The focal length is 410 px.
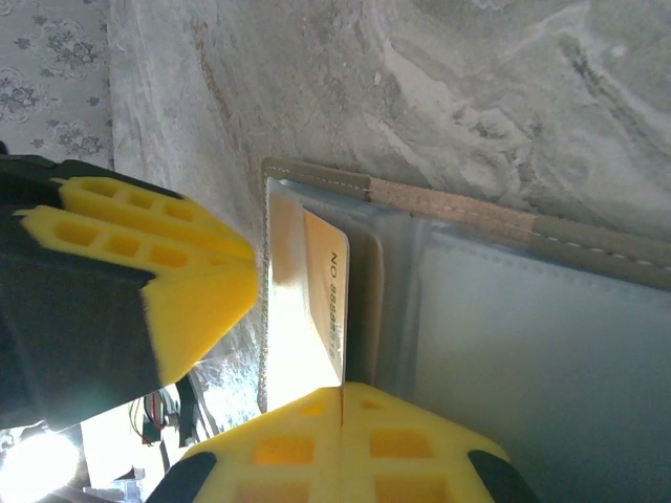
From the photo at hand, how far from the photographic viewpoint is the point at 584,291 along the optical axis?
0.062 m

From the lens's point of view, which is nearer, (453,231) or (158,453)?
(453,231)

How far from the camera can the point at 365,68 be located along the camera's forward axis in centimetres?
10.3

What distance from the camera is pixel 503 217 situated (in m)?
0.076

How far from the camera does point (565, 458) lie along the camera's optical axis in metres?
0.065

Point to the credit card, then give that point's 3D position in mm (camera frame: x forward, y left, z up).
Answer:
[320,284], at (102, 4, -8)

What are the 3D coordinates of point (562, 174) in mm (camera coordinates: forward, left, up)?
(66, -37, 13)

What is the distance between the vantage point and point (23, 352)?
10.0cm

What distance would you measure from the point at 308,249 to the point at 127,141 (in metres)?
0.382

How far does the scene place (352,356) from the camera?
104 millimetres

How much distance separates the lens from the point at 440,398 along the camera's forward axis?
0.282 feet

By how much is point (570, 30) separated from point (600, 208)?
0.028m

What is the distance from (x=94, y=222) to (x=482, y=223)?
10.1 centimetres

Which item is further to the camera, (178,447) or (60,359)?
(178,447)

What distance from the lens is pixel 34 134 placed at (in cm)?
50.1

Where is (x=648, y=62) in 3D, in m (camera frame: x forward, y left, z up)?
(0.055, -0.042, 0.026)

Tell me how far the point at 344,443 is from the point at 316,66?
103 mm

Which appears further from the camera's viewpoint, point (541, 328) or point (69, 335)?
point (69, 335)
